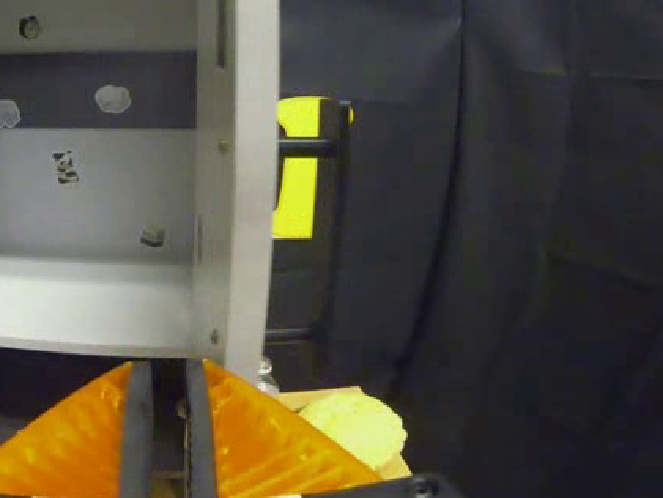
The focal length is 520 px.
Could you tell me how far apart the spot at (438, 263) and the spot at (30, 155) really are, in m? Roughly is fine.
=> I get 0.83m.
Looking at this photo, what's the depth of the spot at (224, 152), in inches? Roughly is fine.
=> Close to 7in.
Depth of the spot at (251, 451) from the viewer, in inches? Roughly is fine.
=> Roughly 4in.
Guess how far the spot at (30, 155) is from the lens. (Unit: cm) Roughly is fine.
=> That's 60cm.
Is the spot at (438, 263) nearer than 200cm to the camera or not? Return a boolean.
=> true
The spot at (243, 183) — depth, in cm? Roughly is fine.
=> I'd estimate 16cm.
